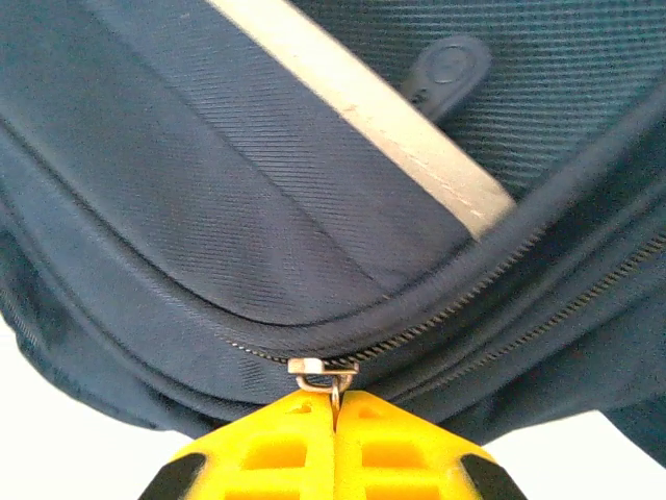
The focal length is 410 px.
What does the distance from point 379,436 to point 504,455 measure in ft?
0.404

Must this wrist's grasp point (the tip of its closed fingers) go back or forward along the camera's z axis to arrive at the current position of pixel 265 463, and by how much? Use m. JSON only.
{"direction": "back", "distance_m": 0.023}

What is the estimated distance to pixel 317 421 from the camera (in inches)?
2.90

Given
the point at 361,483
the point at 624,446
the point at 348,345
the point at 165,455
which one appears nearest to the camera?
the point at 361,483

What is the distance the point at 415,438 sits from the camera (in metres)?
0.070

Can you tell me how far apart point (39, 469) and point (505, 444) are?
272 mm

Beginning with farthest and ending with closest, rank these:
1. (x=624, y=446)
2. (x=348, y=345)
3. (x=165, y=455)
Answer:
(x=165, y=455) → (x=624, y=446) → (x=348, y=345)

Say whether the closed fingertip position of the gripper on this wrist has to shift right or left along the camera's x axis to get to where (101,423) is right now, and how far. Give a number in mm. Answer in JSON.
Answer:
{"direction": "left", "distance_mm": 138}

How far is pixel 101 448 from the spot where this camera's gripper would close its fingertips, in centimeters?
21.1

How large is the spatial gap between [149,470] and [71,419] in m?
0.065

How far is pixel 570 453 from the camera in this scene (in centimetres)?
15.5

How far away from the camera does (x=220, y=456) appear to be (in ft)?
0.206

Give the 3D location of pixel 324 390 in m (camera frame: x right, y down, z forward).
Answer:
(-0.002, 0.029, 0.084)

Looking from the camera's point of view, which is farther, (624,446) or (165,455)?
(165,455)

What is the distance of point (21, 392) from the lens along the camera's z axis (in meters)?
0.262

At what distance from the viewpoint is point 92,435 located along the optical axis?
0.237 m

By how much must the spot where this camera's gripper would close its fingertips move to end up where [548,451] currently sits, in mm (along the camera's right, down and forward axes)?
(83, 43, 64)

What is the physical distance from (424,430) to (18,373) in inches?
11.81

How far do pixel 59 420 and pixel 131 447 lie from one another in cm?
5.9

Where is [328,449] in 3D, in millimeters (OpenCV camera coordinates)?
(-1, 32, 65)

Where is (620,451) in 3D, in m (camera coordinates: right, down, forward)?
(0.106, 0.075, 0.149)

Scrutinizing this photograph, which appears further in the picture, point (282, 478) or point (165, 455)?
point (165, 455)

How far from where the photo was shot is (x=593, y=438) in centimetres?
15.2

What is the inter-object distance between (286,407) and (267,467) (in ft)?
0.039

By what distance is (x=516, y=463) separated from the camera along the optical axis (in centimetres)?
16.2

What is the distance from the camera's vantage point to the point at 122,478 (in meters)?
0.226
